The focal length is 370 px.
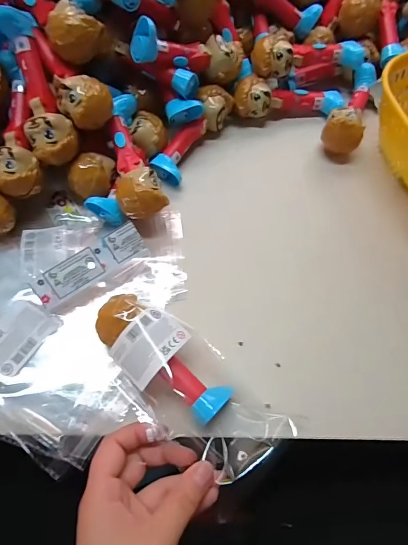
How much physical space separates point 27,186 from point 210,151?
0.197 metres

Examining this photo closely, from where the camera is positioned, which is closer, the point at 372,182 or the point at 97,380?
the point at 97,380

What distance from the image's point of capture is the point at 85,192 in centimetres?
36.0

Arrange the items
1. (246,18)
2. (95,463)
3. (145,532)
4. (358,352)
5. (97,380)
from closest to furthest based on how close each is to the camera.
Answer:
(145,532)
(95,463)
(97,380)
(358,352)
(246,18)

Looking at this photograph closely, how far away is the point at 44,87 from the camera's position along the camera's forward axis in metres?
0.334

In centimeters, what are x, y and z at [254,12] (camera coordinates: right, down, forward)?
(6.0, -30.9, 43.5)

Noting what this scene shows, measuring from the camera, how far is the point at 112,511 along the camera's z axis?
234mm

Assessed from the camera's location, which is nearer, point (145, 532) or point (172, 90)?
point (145, 532)

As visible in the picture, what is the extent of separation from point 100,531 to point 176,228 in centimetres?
25.3

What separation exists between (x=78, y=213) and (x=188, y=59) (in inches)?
7.60

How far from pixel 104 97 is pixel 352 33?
31.4 centimetres

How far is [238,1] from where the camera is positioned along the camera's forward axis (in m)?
0.423

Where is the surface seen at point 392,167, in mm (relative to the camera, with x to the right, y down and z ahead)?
(208, -115, 399)

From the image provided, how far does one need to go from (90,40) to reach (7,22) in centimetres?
6.7

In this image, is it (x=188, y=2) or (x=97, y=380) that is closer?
(x=97, y=380)

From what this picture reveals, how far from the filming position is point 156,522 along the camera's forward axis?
0.225 metres

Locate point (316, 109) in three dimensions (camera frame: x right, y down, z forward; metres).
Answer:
(0.134, -0.193, 0.432)

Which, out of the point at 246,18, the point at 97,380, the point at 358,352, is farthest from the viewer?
the point at 246,18

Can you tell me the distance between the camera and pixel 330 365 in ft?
1.110

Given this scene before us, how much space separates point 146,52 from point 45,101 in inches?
4.04

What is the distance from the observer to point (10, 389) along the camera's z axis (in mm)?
294

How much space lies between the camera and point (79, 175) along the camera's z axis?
35.2 cm

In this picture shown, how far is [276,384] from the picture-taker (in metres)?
0.310
